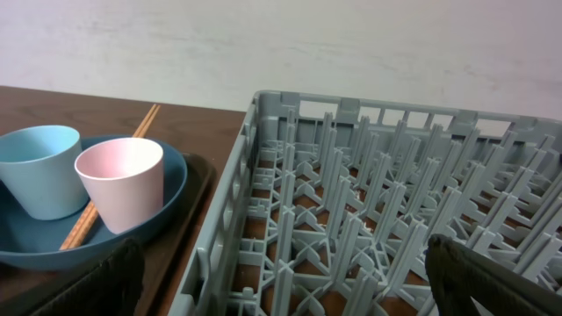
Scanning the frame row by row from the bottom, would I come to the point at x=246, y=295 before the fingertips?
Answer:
yes
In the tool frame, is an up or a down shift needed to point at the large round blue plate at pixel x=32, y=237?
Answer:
down
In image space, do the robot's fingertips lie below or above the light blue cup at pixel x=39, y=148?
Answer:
below
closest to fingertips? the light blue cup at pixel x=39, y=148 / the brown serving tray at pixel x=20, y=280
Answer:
brown serving tray
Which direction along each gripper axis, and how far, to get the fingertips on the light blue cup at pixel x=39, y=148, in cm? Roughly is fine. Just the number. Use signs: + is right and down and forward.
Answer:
[-26, 5, 21]
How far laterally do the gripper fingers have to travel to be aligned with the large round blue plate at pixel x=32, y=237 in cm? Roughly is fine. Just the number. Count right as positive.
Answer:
-25
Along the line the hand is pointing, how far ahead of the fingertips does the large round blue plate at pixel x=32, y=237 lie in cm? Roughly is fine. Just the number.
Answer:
15
